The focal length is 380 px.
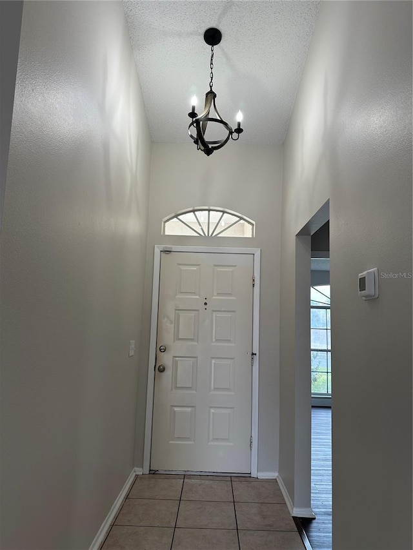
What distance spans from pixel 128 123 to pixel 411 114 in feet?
6.71

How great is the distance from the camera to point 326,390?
6.90 meters

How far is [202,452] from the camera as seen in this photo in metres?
3.38

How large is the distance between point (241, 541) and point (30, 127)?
2.51 meters

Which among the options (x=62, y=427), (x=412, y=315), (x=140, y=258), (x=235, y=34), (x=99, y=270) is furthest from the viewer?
(x=140, y=258)

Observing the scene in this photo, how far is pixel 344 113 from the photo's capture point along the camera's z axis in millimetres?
1812

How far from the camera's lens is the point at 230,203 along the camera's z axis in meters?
3.69

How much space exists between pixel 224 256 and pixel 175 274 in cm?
50

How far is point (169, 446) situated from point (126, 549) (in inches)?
47.3

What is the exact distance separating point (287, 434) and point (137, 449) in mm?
1336

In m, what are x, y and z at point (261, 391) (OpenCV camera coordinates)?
(0.50, 1.06, 3.44)

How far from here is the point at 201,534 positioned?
7.82ft

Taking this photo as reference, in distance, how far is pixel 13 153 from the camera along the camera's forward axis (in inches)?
43.9

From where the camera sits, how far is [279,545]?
228 cm

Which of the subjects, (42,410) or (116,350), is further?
(116,350)

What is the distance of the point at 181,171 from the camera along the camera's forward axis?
3734 millimetres

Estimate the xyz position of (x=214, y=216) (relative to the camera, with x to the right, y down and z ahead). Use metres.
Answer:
(0.08, -0.57, 3.73)

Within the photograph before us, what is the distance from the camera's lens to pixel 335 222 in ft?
6.22

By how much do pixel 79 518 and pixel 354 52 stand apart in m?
2.53

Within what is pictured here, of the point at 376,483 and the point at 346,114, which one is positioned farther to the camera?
the point at 346,114

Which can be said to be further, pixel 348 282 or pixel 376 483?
pixel 348 282

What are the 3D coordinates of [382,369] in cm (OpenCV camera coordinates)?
(60, 32, 129)

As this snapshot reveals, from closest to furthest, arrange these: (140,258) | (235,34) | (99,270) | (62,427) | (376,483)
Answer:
(376,483) → (62,427) → (99,270) → (235,34) → (140,258)
